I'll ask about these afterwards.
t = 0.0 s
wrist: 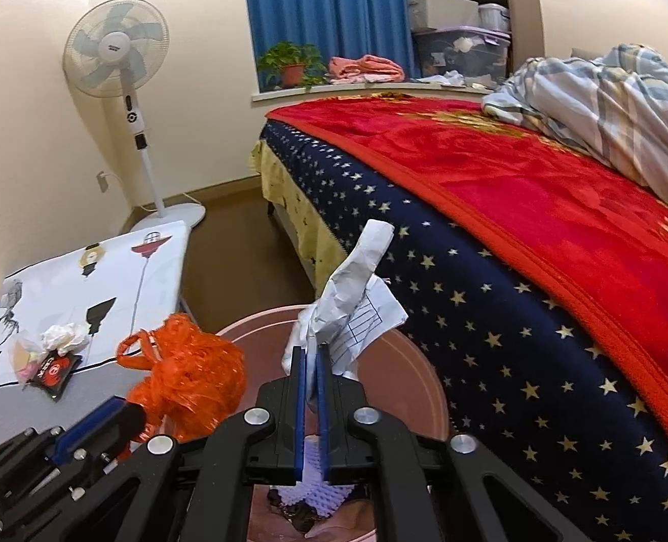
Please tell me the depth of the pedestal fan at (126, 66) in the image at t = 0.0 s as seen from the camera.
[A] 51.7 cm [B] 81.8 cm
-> B
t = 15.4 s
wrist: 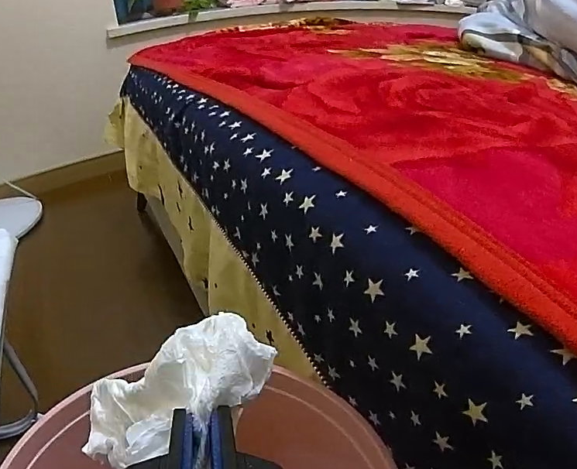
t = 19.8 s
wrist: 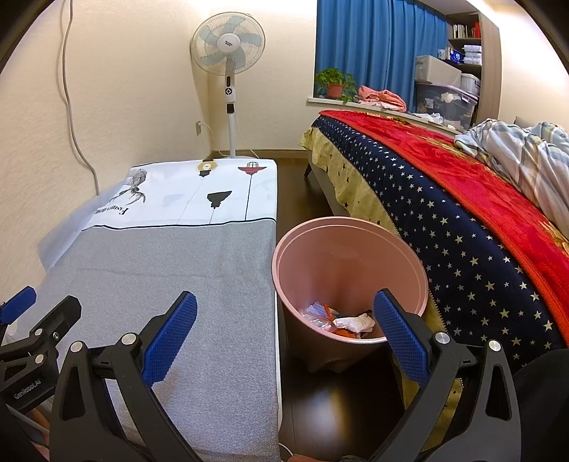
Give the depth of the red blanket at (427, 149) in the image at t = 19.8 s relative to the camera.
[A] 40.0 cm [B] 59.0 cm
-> A
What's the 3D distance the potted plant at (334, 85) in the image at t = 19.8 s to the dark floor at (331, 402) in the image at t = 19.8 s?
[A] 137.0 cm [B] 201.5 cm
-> B
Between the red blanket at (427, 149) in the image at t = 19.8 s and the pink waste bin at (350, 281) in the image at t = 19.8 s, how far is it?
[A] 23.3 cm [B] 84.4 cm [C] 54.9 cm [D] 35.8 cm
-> D
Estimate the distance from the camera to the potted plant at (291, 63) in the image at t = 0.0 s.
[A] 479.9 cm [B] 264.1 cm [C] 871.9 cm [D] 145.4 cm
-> D
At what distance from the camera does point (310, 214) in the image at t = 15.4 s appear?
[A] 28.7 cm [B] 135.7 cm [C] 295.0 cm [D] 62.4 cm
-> A
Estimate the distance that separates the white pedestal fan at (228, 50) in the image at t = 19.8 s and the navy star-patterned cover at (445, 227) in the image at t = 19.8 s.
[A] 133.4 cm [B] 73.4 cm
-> A
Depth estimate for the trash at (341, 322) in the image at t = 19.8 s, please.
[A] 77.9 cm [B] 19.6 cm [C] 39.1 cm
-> C
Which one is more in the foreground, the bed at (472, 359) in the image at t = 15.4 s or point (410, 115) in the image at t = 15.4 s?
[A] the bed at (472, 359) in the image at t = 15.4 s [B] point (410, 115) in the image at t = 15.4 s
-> A
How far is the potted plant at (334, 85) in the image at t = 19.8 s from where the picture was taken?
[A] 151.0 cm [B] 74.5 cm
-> A
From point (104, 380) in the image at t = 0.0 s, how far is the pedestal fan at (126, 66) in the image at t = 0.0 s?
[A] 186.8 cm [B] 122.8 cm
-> B
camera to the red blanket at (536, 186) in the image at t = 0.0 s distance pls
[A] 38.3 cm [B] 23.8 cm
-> B
